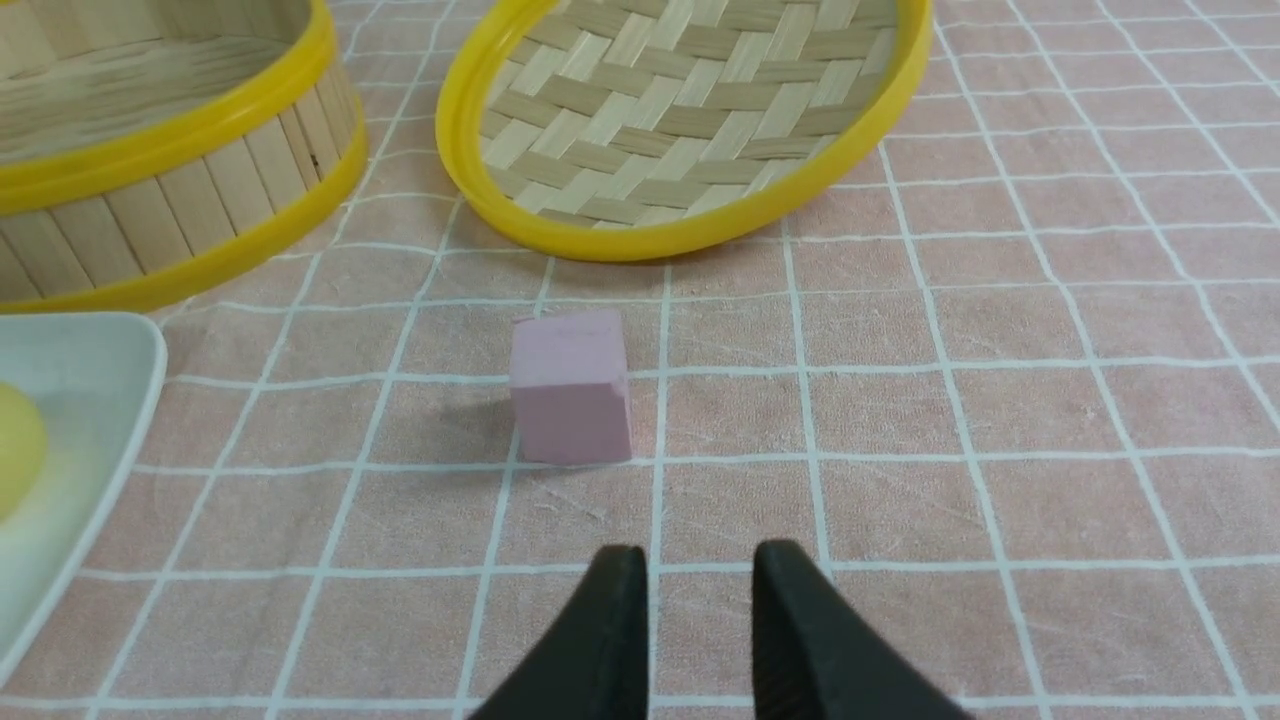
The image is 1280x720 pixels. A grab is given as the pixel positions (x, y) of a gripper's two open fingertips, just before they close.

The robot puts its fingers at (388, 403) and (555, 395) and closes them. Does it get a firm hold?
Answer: No

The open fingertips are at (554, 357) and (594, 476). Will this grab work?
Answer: Yes

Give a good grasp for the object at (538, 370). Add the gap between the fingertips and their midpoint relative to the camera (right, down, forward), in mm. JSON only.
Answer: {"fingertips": [[492, 416], [663, 402]], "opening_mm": 56, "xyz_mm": [-26, 11, 297]}

